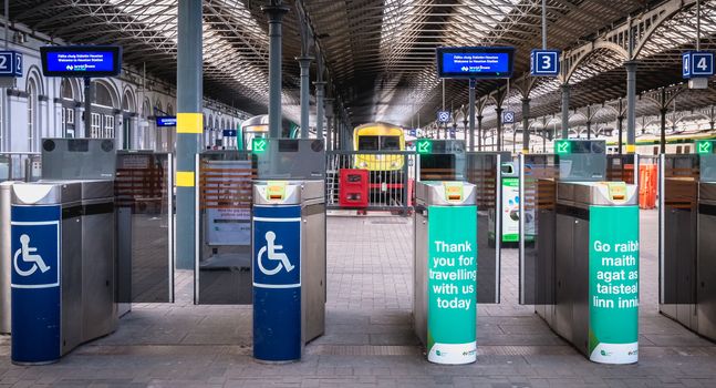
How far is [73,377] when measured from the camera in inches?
216

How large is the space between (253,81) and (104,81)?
18.4 m

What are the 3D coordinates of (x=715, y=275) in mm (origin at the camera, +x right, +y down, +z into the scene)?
(3089, 703, 6664)

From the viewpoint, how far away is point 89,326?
21.2 feet

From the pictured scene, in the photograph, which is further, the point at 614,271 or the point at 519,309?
the point at 519,309

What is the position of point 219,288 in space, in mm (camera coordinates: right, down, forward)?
(-1619, 1107, 9023)

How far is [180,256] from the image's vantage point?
1091 cm

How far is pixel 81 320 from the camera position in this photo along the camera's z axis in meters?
6.33

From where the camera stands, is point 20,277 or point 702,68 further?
point 702,68

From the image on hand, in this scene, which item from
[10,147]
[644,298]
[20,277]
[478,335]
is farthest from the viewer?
[10,147]

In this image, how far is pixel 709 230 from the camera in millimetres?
6715

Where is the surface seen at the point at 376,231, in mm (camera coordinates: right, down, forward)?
(413, 814, 16938)

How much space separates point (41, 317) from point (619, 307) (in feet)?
14.3

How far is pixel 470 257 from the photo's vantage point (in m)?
5.89

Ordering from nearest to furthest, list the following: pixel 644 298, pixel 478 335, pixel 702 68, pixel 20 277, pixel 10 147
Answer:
1. pixel 20 277
2. pixel 478 335
3. pixel 644 298
4. pixel 702 68
5. pixel 10 147

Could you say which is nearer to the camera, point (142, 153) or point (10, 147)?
point (142, 153)

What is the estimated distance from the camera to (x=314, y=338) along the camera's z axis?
660 centimetres

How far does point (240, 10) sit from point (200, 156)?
72.2 ft

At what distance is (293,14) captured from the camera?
88.3 feet

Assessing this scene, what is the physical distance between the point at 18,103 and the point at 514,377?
80.8 ft

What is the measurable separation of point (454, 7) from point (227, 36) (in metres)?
11.0

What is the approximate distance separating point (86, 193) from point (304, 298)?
203 cm

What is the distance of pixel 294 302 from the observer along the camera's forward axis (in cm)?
582
